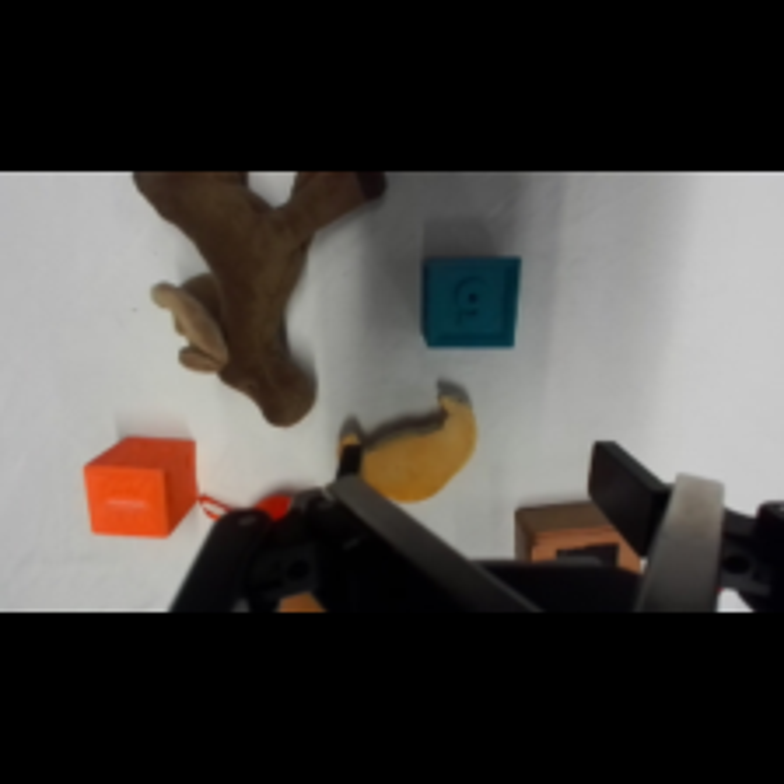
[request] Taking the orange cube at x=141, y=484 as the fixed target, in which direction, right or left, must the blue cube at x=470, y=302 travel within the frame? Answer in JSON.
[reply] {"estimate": "left"}
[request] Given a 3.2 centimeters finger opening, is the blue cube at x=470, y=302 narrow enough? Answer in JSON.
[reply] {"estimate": false}
